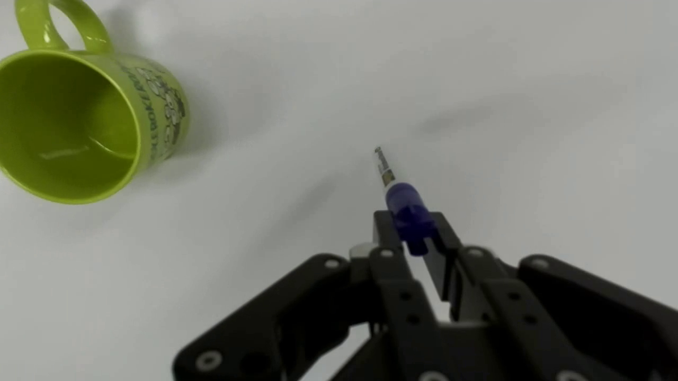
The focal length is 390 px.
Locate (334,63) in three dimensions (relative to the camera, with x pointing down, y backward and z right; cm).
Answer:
(-10.2, -30.6, -0.5)

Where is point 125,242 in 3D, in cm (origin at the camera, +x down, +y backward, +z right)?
(4.3, -33.7, -18.7)

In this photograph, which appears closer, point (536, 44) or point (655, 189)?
point (536, 44)

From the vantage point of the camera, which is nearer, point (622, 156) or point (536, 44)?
point (536, 44)

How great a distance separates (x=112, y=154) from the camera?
0.29m

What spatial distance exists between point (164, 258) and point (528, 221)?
1.096 ft

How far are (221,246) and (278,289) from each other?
0.836 feet

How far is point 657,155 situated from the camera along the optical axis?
353 mm

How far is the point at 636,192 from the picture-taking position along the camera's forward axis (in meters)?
0.36

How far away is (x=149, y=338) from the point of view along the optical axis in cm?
37.0

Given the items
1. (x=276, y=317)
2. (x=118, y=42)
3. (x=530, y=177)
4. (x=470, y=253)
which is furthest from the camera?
(x=530, y=177)

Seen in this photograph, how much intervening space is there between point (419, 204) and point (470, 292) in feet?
0.20

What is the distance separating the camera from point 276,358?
86 mm

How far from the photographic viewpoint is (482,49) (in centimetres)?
31.2

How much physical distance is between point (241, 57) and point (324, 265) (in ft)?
0.76

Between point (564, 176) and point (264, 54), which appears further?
point (564, 176)

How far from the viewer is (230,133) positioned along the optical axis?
1.034 ft

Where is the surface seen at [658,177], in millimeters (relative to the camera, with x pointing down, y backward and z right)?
(-14, -360, 293)

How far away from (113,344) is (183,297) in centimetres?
8.5

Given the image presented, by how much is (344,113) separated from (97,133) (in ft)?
0.62

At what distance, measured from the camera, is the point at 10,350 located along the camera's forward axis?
36.1 centimetres

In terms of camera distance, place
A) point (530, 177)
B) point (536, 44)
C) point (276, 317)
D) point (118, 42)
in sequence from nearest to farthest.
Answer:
1. point (276, 317)
2. point (118, 42)
3. point (536, 44)
4. point (530, 177)

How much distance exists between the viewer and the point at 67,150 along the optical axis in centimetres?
26.6
